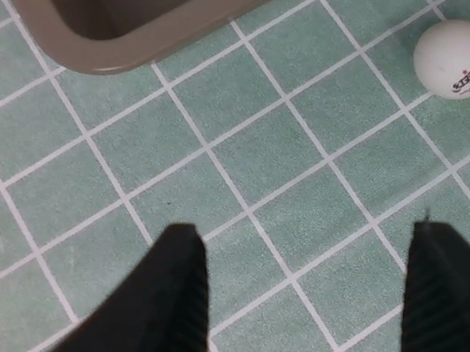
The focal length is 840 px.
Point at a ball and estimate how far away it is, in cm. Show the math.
Position in the image: (455, 47)
Edge pixels: (455, 20), (455, 99)
Size in pixels = 99 − 20 = 79 px
Actual size ≈ 3.9 cm
Distance from the camera = focal length × actual size ÷ size in pixels = 840 × 3.9 ÷ 79 = 41.5 cm
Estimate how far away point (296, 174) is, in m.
0.422
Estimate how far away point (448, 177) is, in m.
0.421
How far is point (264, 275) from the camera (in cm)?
40.5
